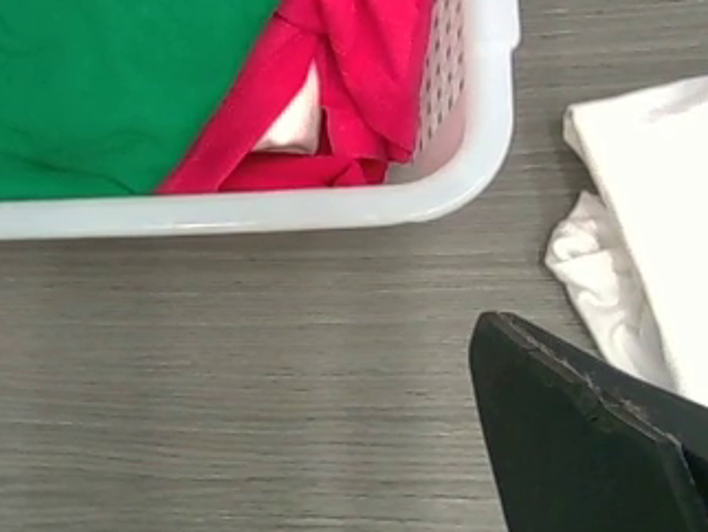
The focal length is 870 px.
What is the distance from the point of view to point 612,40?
0.408 m

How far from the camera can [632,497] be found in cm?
9.8

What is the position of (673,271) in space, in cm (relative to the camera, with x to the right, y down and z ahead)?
(11.7, 0.1, 33.7)

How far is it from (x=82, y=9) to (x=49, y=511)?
0.212 m

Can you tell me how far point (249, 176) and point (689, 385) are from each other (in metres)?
0.181

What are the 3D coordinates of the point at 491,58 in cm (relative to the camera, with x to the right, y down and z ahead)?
(4.5, -7.0, 29.5)

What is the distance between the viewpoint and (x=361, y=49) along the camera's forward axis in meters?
0.339

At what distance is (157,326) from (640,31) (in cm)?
25.8

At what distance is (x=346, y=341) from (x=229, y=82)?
125mm

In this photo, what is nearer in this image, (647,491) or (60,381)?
(647,491)

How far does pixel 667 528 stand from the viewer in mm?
91

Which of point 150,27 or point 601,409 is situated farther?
point 150,27

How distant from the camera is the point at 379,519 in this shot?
36.0 cm

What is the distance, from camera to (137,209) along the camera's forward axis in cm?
28.6

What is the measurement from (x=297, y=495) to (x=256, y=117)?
15.7 centimetres

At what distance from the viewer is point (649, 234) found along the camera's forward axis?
342 millimetres

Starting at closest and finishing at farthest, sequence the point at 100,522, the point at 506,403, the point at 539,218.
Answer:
the point at 506,403 < the point at 100,522 < the point at 539,218

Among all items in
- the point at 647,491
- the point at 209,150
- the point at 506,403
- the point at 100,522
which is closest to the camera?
the point at 647,491

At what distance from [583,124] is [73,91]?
206 mm

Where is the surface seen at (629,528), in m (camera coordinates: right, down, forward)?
(0.029, 0.028, 0.099)

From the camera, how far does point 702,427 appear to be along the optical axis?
0.098m

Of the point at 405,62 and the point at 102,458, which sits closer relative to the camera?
the point at 405,62

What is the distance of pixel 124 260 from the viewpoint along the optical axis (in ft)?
1.288
